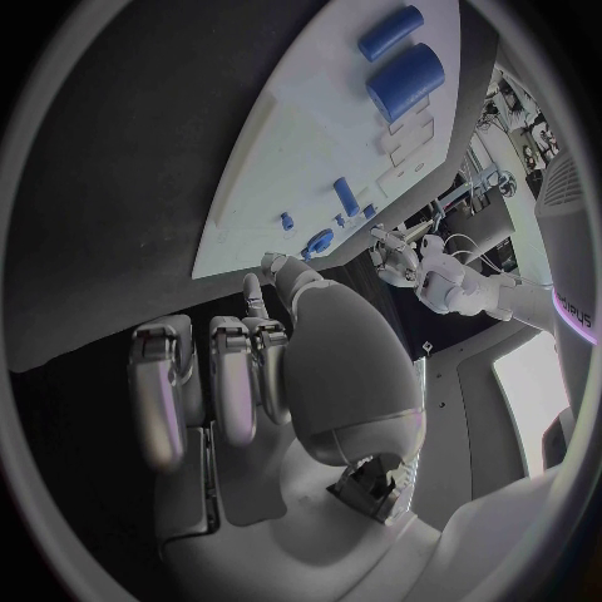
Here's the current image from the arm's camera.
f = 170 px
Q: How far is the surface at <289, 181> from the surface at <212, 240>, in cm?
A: roughly 10.1 centimeters
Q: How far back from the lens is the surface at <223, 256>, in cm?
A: roughly 21.8 centimeters
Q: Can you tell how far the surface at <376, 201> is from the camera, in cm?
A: roughly 29.8 centimeters
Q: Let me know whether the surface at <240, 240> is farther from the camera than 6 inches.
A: yes
